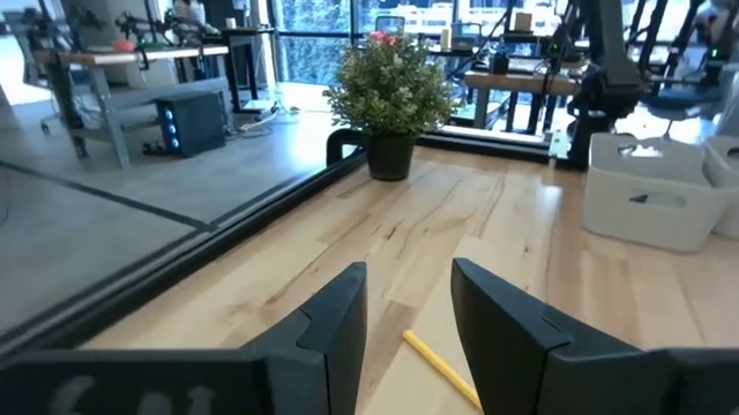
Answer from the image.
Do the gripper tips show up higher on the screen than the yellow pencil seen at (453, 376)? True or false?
true
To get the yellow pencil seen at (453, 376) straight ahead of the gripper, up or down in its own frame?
down
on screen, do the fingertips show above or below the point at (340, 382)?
above
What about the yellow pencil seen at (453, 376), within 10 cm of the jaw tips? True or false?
false
